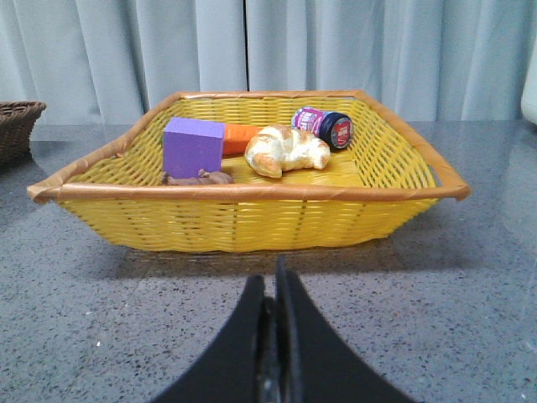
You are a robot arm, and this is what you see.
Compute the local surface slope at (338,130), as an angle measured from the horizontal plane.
89°
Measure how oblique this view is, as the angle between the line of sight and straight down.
66°
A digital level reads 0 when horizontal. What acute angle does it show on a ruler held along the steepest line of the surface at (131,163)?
52°
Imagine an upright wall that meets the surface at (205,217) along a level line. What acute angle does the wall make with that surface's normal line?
68°
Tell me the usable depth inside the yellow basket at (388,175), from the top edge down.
6.7 centimeters
